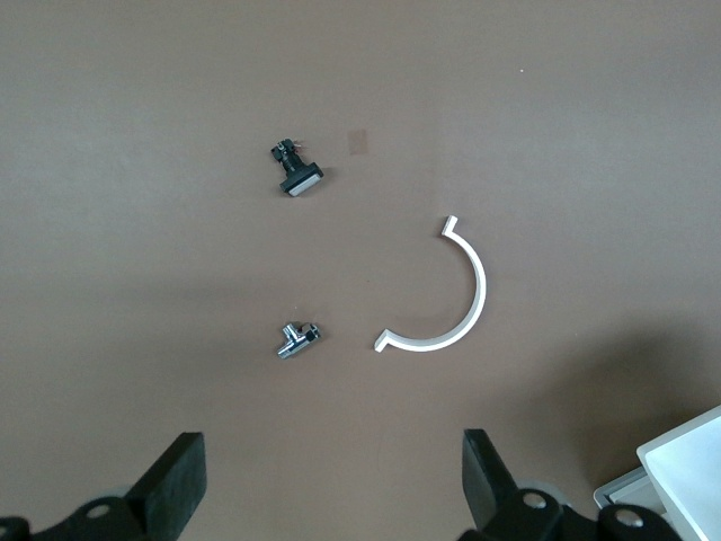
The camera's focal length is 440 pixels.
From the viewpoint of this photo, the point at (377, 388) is 58.4 centimeters away.
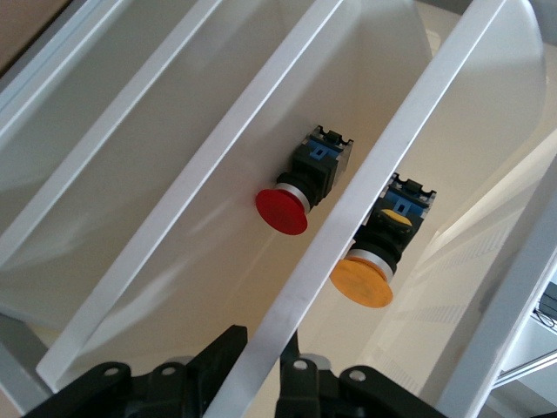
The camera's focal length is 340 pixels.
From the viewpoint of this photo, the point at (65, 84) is 20.8 centimeters away.
